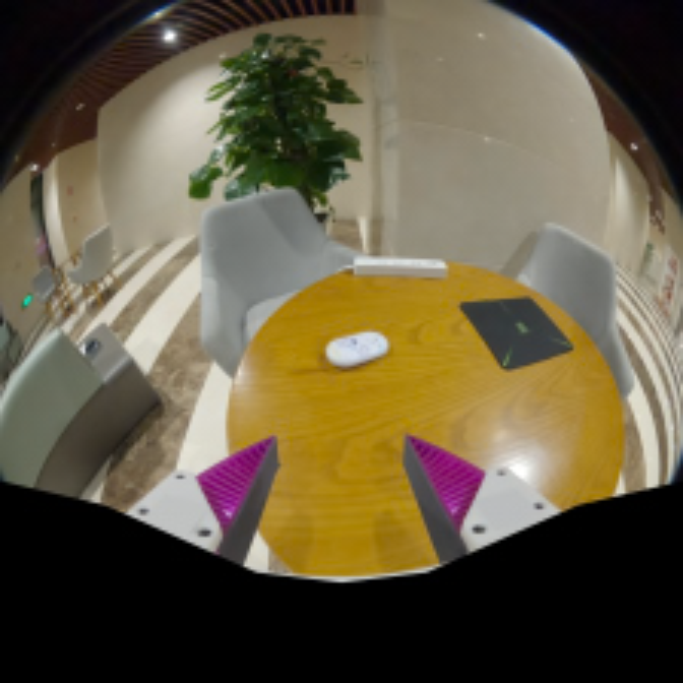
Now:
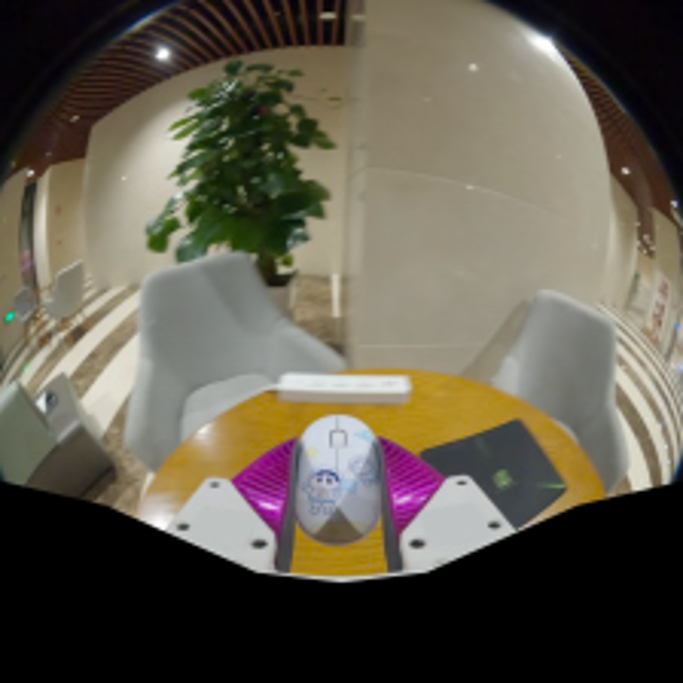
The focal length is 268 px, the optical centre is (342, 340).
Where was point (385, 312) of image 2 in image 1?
[419, 232]
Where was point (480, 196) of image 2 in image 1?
[491, 144]
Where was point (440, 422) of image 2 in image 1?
[471, 290]
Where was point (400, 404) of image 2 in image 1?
[441, 277]
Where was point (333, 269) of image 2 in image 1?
[361, 212]
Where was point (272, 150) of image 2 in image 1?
[308, 106]
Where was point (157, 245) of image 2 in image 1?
[198, 193]
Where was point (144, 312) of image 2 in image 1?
[206, 240]
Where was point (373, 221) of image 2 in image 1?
[407, 159]
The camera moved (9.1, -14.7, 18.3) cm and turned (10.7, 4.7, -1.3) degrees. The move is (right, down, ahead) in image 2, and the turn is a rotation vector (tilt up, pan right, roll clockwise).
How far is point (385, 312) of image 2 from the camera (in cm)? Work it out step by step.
Match in image 1: (419, 232)
Lens distortion: too large to triangulate
Estimated depth ≈ 91.5 cm
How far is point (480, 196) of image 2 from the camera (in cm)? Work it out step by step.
Match in image 1: (491, 144)
Lens distortion: too large to triangulate
Estimated depth ≈ 70.7 cm
